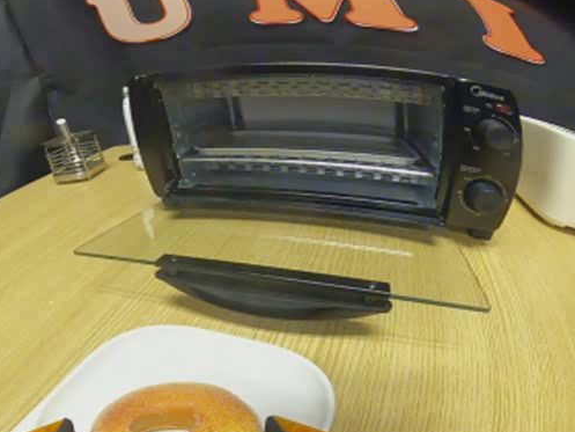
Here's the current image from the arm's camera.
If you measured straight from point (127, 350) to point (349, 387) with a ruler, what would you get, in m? 0.144 m
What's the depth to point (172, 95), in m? 0.399 m
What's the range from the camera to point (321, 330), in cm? 24.9 cm
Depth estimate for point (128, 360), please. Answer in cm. 19.8 cm
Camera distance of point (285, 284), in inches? 9.0 in
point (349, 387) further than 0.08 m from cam yes
